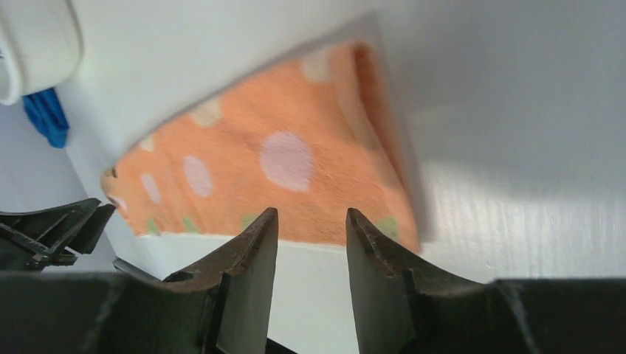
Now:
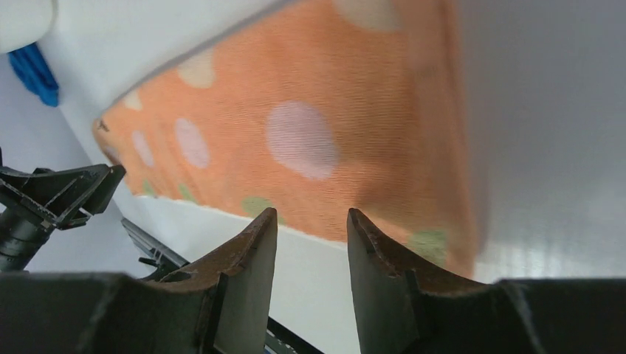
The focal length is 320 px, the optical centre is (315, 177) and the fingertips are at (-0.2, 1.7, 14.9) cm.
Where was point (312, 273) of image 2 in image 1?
[300, 280]
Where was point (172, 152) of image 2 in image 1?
[179, 186]
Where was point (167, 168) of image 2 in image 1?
[173, 202]
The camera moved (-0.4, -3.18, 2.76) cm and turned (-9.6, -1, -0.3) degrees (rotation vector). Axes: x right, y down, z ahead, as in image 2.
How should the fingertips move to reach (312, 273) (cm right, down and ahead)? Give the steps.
Same point in image 1: (300, 280)
Lens distortion: small
Corrected for the turn = (300, 280) rotated by (9.6, 1, 0.3) degrees = (306, 223)
Parallax in y = 223 − 273 = -50 px
Pixels from centre = 223 − 177 = 46 px
Depth = (focal length × move down − pixels from centre × move ahead) / parallax = (320 × (-3.18) − 46 × 2.76) / (-50) = (-1017.6 − 126.96) / (-50) = -1144.56 / (-50) = 22.9 cm
Right of the camera = (x − centre x) × depth / focal length = (312 − 315) × 22.9 / 320 = -0.2 cm
Down from the camera = (y − centre y) × depth / focal length = (273 − 177) × 22.9 / 320 = 6.9 cm
From the fingertips = (right, down, depth) − fingertips = (-0.2, 6.9, 22.9) − (-0.2, 1.7, 14.9) = (0.0, 5.2, 8.0) cm
Would the fingertips close on that exact spot? no
